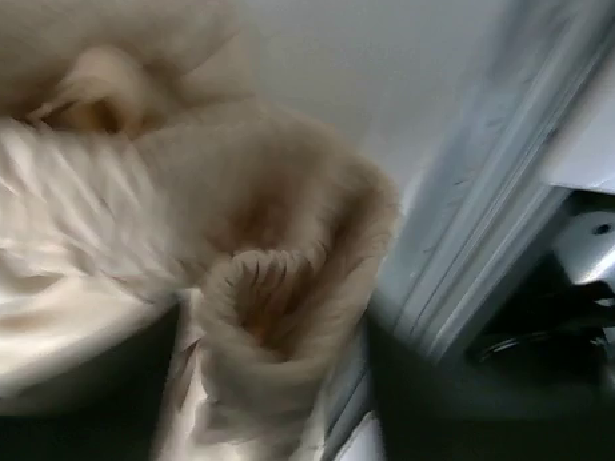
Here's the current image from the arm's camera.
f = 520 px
1. From where this photo was taken, how far away is the trousers at (66, 177)? In centimeters, please.
In camera coordinates, the trousers at (66, 177) has a depth of 13.7 cm.
2. Judge whether point (63, 3) lies more than 8.1 cm away from the camera. (yes/no)
yes
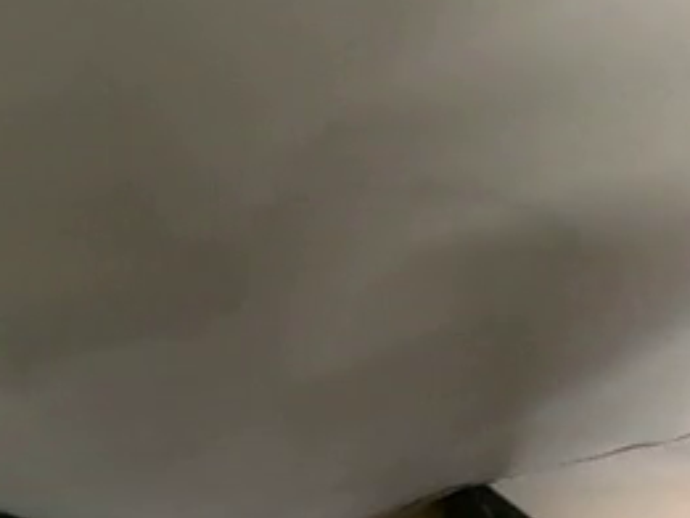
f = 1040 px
3. From where this photo was taken, how far away is point (670, 162)? In centimeters, please.
In camera coordinates, point (670, 162) has a depth of 13.0 cm.
4. Judge whether the beige cloth at (284, 141) lies more than 5.1 cm away from the camera. (yes/no)
yes
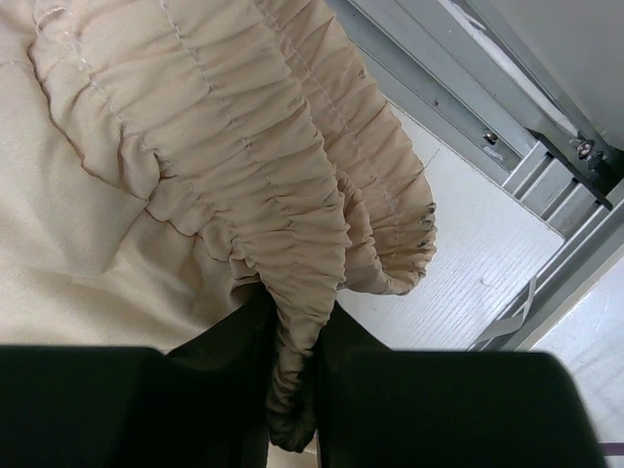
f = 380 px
5. From where this photo was taken, how far away is the gathered waistband at (245, 146)? In centimeters, please.
In camera coordinates, the gathered waistband at (245, 146) has a depth of 10.3 cm.
6. Judge whether the metal rail at (469, 127) lies more than 10 cm away from the camera. (yes/no)
yes
